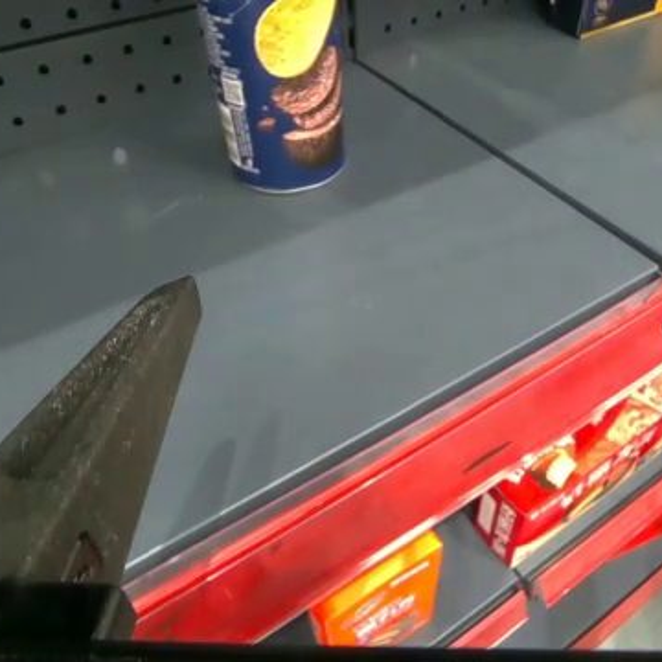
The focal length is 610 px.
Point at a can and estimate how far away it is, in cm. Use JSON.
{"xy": [271, 37], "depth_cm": 24.8}
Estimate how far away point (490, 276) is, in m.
0.259
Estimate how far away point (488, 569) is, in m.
0.601
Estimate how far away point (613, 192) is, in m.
0.296
